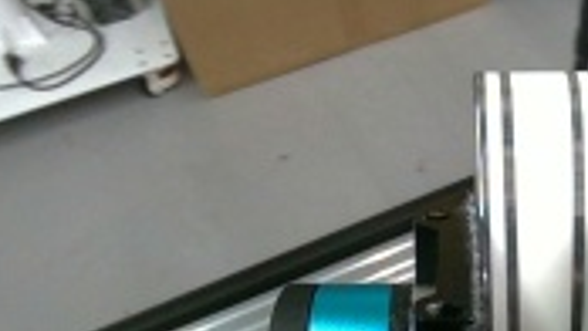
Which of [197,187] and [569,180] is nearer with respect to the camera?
[569,180]

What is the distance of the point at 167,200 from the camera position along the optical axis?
5.196 feet

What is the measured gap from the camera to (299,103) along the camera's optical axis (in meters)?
1.72

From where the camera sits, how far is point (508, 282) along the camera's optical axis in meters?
0.09

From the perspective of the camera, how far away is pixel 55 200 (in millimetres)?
1671

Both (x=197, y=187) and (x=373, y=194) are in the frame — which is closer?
(x=373, y=194)

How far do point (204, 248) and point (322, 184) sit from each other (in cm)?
25.9

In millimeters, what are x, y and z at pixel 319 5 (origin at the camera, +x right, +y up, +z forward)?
(66, 365, 1746)

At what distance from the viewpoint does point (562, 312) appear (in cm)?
8.6

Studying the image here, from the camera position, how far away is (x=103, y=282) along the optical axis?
1.46m

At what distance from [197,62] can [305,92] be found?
0.25 meters

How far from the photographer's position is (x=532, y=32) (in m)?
1.71

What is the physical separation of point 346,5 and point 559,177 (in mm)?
1718

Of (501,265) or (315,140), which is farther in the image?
(315,140)

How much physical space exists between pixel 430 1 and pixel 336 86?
327 mm

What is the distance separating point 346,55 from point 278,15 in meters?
0.19

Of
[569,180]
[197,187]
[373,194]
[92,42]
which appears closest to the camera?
[569,180]

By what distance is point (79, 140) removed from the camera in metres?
1.81

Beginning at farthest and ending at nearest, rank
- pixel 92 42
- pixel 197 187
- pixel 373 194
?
pixel 92 42
pixel 197 187
pixel 373 194

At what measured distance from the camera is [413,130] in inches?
61.36

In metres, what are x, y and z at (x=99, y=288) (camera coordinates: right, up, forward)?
(-0.347, -0.231, 1.451)

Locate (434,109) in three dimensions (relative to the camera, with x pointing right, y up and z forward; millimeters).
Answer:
(304, 122, 1586)

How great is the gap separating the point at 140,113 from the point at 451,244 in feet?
5.85
